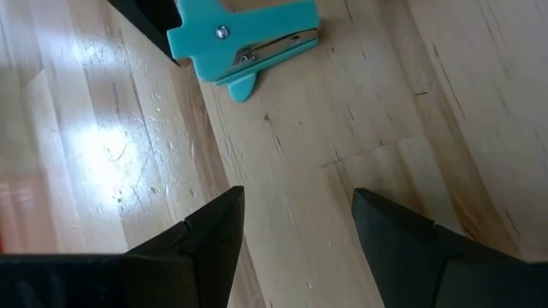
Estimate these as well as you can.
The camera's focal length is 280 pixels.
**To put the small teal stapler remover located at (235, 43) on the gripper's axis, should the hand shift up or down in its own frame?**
up

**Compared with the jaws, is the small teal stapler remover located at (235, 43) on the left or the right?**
left

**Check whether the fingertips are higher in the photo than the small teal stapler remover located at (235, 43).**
no

